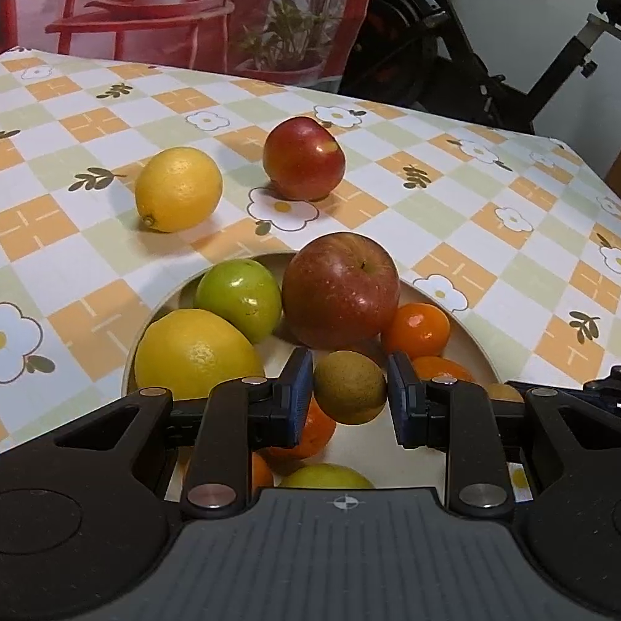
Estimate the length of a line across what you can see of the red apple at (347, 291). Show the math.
True size ≈ 6.1 cm
Edge pixels: (282, 291), (399, 291)
Size in pixels = 399 − 282 = 117 px
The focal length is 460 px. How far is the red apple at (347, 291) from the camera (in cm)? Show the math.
Depth = focal length × true size / size in pixels = 460 × 6.1 / 117 = 24.0 cm
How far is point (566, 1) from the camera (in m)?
1.209
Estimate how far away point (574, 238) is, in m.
0.448
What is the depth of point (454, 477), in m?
0.065
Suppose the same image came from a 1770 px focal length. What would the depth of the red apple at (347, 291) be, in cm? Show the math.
Depth = focal length × true size / size in pixels = 1770 × 6.1 / 117 = 92.3 cm
